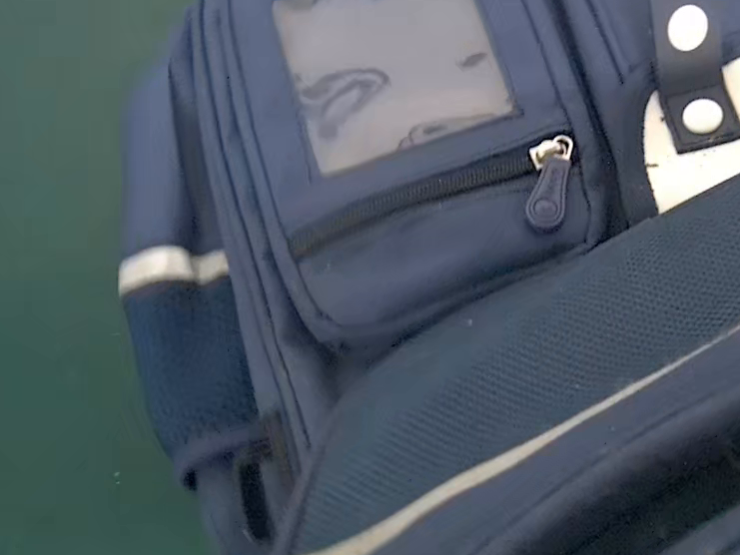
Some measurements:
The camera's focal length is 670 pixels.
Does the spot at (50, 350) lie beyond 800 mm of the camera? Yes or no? no
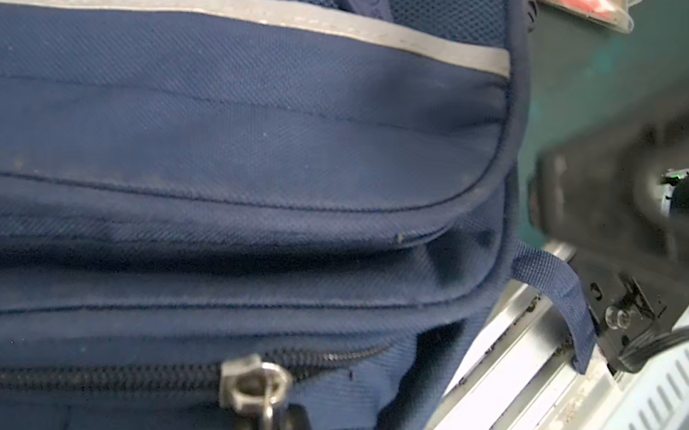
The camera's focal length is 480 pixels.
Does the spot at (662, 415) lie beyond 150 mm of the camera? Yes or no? yes
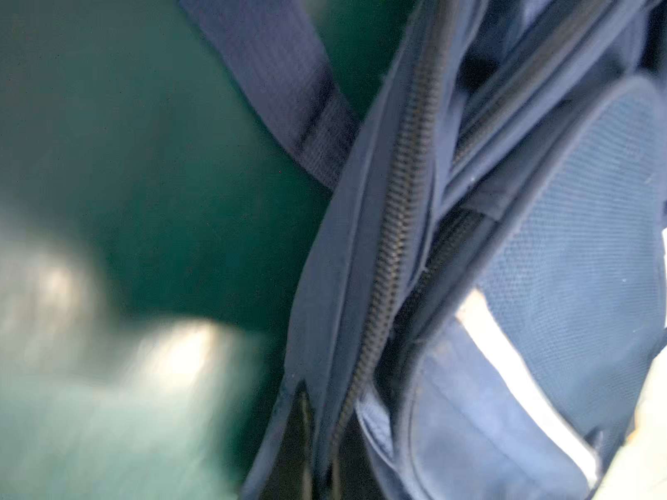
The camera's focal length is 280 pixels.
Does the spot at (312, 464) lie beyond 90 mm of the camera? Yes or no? no
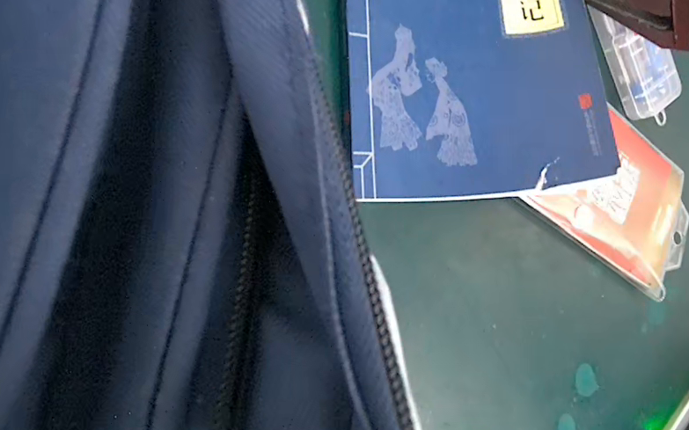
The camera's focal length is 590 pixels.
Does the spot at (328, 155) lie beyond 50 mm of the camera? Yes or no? yes
